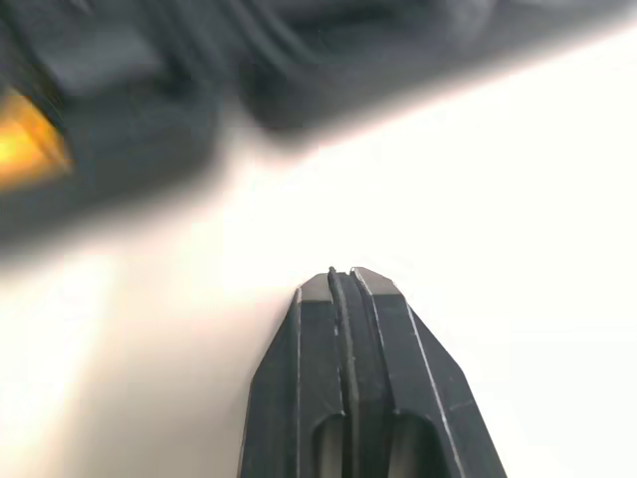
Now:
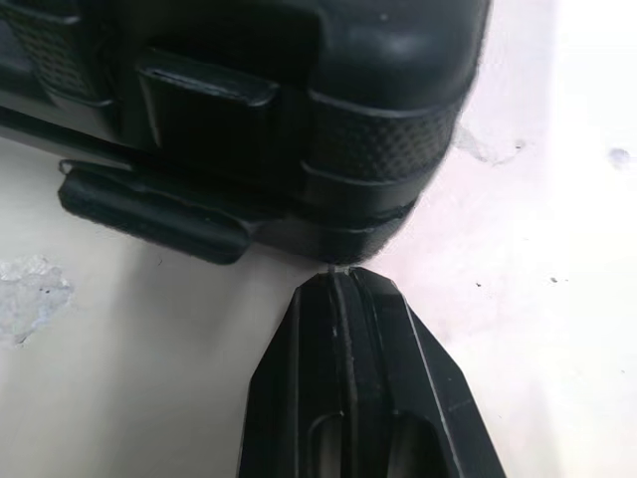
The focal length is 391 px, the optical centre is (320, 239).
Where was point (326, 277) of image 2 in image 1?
on the gripper
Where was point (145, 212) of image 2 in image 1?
moved
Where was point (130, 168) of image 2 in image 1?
moved
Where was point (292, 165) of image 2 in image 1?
moved
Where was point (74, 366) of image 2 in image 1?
out of view
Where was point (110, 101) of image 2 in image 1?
moved
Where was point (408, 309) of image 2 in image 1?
on the gripper
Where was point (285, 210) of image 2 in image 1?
moved
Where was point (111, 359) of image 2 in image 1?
out of view
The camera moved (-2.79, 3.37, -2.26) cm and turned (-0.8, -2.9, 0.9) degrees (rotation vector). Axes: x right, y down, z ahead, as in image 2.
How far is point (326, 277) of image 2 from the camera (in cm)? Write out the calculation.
In image 1: it moves with the camera, so can't triangulate
Estimated depth: about 8.9 cm
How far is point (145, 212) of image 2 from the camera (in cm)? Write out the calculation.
In image 1: it moved, so can't triangulate
Estimated depth: about 6.2 cm
